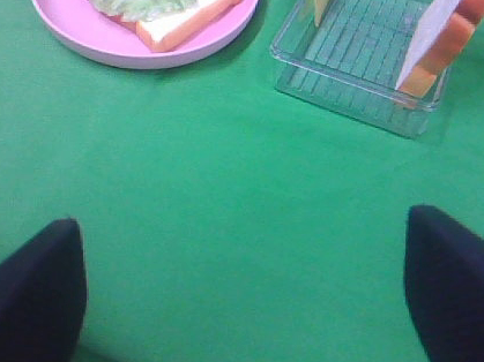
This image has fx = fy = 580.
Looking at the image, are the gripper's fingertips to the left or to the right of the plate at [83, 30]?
right
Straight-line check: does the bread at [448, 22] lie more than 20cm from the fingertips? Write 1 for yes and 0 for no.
1
